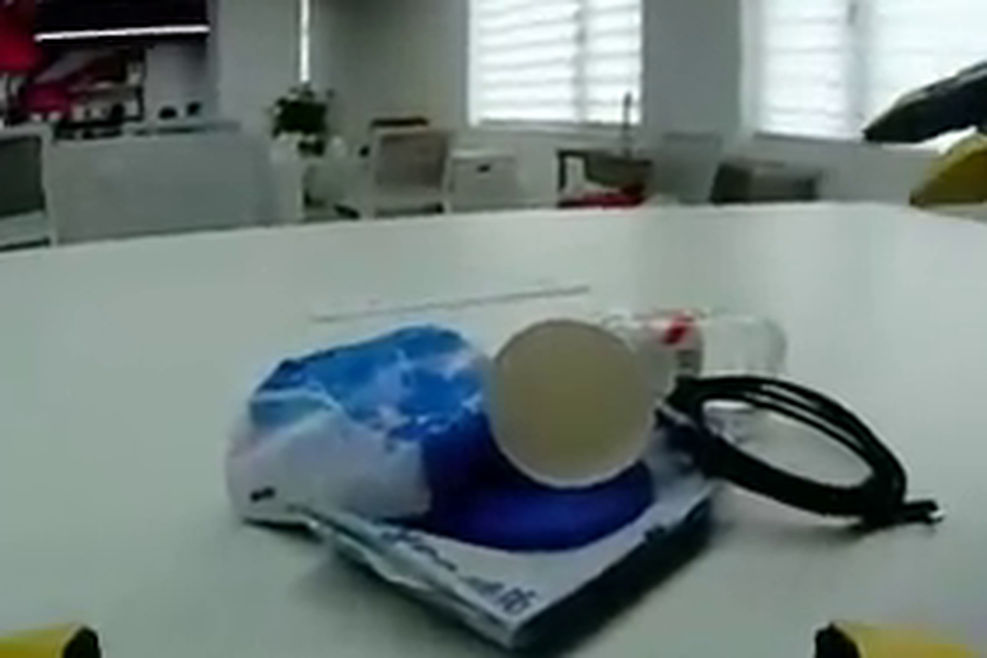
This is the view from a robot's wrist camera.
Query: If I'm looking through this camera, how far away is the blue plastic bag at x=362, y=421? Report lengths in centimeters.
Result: The camera is 28.1 cm from the blue plastic bag at x=362, y=421.
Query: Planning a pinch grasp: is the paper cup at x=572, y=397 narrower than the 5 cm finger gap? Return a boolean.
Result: False
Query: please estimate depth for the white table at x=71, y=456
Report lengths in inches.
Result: The camera is 14.1 in from the white table at x=71, y=456.
